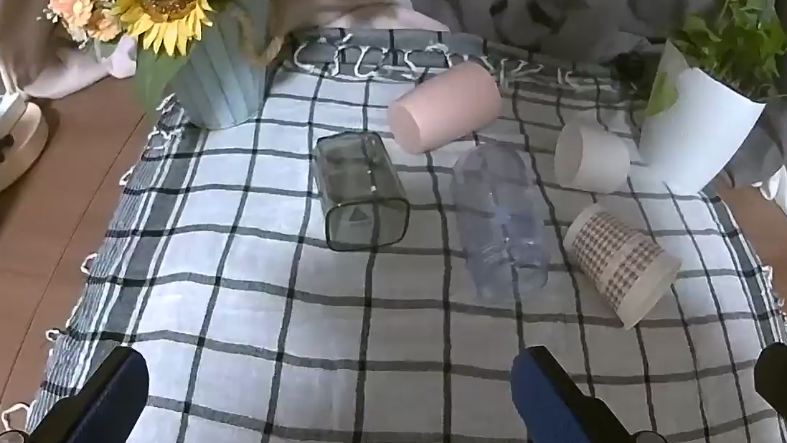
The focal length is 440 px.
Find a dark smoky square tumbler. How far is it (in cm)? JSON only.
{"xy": [360, 189], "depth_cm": 33.2}
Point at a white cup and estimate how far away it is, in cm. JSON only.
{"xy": [593, 157], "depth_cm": 36.0}
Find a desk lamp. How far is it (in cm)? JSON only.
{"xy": [26, 148], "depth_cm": 44.7}
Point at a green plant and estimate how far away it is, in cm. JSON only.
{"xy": [701, 132], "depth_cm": 33.6}
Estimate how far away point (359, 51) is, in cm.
53.1
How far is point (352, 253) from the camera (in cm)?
36.3
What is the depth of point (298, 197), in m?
0.407
